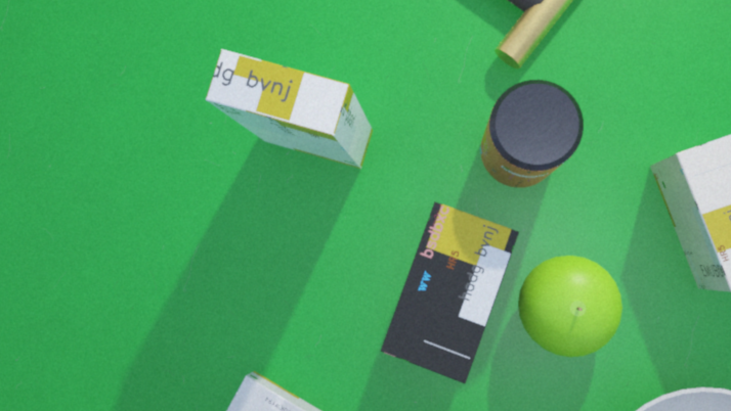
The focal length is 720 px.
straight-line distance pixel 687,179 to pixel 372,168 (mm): 257
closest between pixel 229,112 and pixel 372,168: pixel 229,112
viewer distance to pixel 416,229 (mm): 631
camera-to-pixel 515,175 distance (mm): 549
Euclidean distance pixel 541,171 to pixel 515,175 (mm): 41
